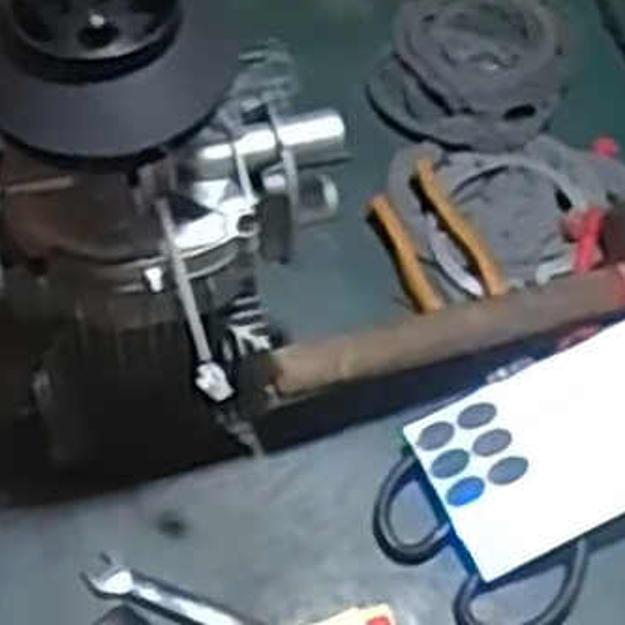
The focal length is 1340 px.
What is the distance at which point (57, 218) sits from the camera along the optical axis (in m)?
0.594

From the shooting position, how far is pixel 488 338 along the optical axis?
766 millimetres

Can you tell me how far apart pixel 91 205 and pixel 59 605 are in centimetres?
25.1

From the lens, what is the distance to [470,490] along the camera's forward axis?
0.748 metres

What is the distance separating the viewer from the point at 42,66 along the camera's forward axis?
1.631 feet

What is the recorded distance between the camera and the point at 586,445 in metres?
0.744

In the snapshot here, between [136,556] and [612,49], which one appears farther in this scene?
[612,49]

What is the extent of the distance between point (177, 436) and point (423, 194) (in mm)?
224

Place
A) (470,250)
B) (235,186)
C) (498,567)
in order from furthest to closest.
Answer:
(470,250)
(498,567)
(235,186)

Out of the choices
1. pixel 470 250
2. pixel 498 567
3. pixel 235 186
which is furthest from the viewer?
pixel 470 250

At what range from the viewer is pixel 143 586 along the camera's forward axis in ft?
2.398

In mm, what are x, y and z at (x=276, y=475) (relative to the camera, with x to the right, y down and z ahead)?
(-21, 94, 771)

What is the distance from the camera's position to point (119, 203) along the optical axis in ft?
1.937

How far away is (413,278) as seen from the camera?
831 millimetres

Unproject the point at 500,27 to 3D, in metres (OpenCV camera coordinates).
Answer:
(0.130, -0.197, 0.926)

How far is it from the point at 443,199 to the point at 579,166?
92 mm

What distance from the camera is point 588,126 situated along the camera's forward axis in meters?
0.885

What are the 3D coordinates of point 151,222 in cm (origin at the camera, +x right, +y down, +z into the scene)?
(-7.1, -4.0, 58.4)

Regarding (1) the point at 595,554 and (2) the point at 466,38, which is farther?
(2) the point at 466,38

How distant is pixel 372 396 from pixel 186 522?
0.427 ft

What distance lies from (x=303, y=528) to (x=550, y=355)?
17.2 centimetres

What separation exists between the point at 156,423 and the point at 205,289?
0.185 metres

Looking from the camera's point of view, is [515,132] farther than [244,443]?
Yes
